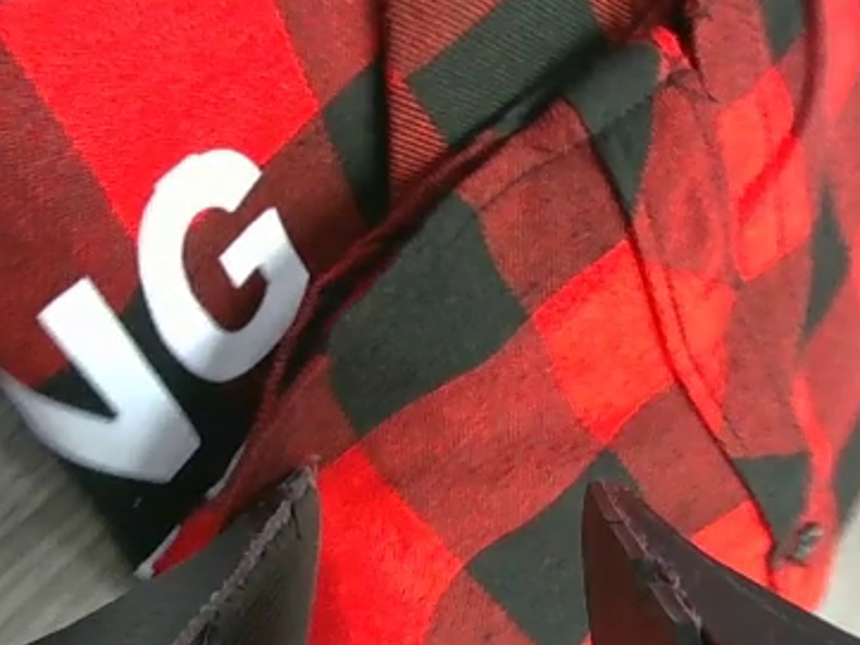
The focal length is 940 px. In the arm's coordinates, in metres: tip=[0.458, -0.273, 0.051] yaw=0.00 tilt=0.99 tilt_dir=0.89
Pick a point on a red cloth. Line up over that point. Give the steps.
Red cloth: at (563, 74)
Spot straight below the gripper: (399, 475)
Offset right in the picture ~ 0.033 m
Offset up in the picture ~ 0.068 m
Picture right, in the arm's axes = (cos(yaw), sin(yaw)) = (cos(0.00), sin(0.00)) = (1.000, 0.000)
Picture up, in the arm's axes = (-sin(yaw), cos(yaw)) = (0.000, 1.000)
Move = offset right * picture right + offset up * picture up = 0.033 * (1.000, 0.000) + 0.068 * (0.000, 1.000) = (0.033, 0.068) m
Goal = tip + move = (0.458, -0.273) + (0.033, 0.068) = (0.491, -0.205) m
Length of the move = sqrt(0.033**2 + 0.068**2) = 0.076 m
Lined up before the move (within 0.02 m)? 0.076 >= 0.02, so no
